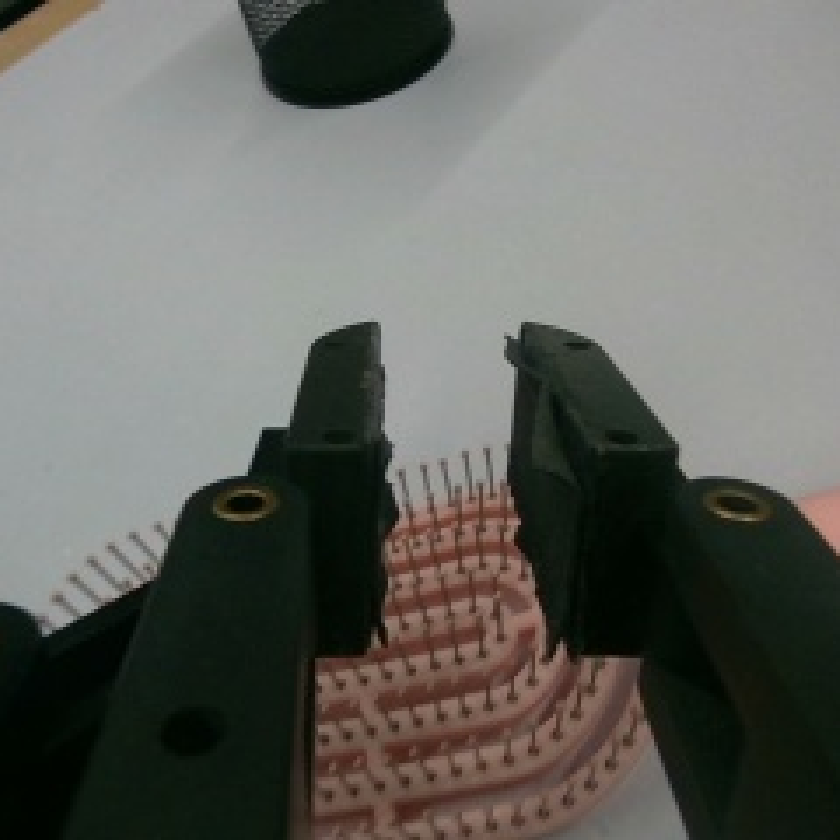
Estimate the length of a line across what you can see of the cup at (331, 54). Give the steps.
Physical size: about 7.7 cm
Edges: (257, 54), (442, 54)
Apparent size = 442 - 257 = 185 px
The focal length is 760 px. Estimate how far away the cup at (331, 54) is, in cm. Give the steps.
Depth = focal length * physical size / apparent size = 760 * 7.7 / 185 = 31.6 cm
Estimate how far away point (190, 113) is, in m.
0.33
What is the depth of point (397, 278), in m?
0.24
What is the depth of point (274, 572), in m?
0.07
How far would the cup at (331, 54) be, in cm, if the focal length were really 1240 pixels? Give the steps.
Depth = focal length * physical size / apparent size = 1240 * 7.7 / 185 = 51.6 cm
